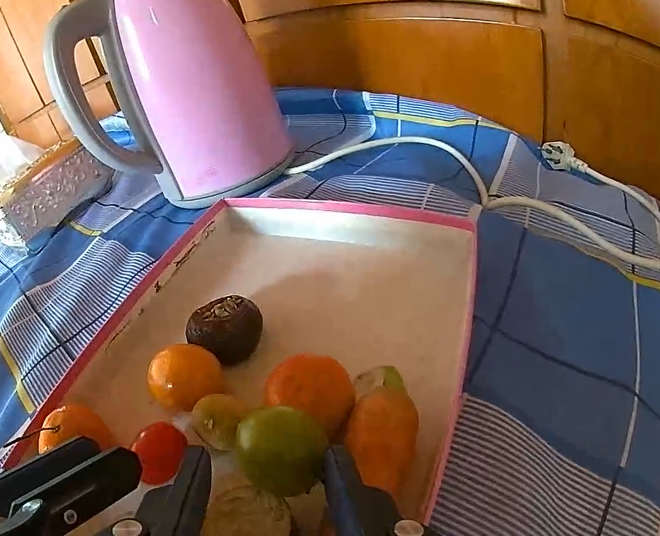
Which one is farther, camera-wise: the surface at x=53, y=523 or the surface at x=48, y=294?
the surface at x=48, y=294
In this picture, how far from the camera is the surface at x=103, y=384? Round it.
about 19cm
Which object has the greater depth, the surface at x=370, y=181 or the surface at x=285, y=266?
the surface at x=370, y=181
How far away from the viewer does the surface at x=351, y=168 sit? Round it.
about 36cm
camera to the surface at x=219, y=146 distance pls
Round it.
about 33cm
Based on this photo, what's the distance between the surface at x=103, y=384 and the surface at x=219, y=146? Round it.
about 23cm
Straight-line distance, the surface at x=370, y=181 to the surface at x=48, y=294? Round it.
about 32cm
